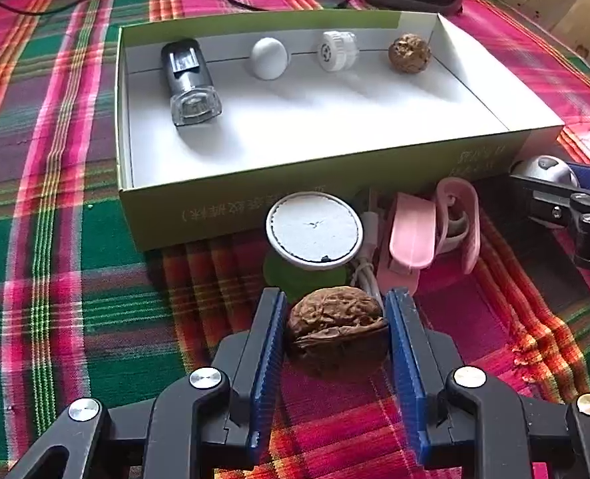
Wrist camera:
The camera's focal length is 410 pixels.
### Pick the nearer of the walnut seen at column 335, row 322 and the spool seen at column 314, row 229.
The walnut.

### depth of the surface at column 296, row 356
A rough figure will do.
Around 11cm.

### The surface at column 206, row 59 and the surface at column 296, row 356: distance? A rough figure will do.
Around 21cm.

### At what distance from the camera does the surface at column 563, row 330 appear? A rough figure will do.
Around 15cm.

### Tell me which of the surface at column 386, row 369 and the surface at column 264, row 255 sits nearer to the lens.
The surface at column 386, row 369.

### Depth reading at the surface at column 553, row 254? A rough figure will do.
Around 19cm.

